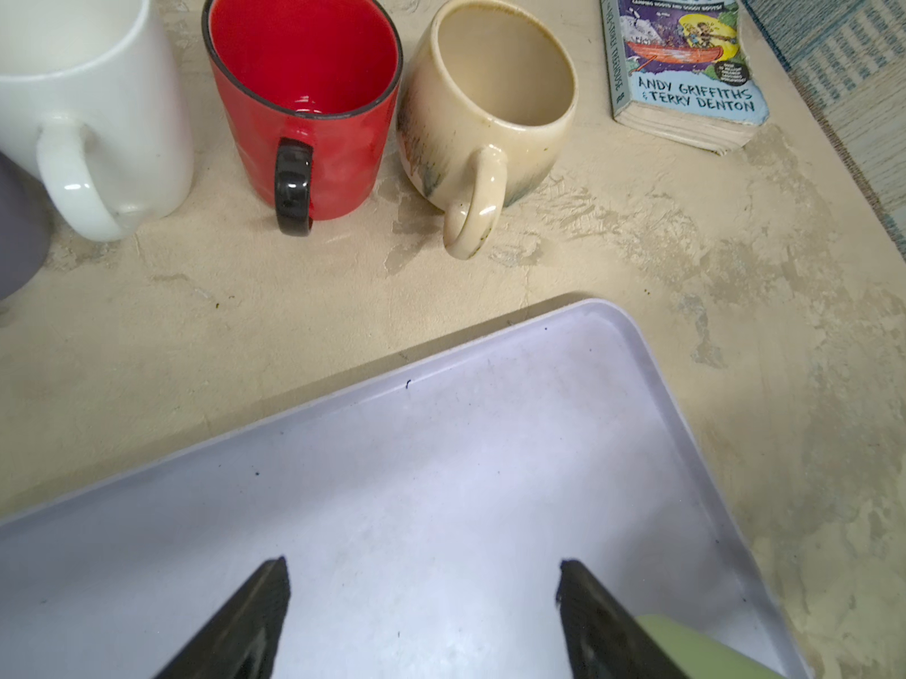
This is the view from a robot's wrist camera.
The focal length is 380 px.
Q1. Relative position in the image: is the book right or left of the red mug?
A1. right

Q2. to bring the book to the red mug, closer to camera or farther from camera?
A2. closer

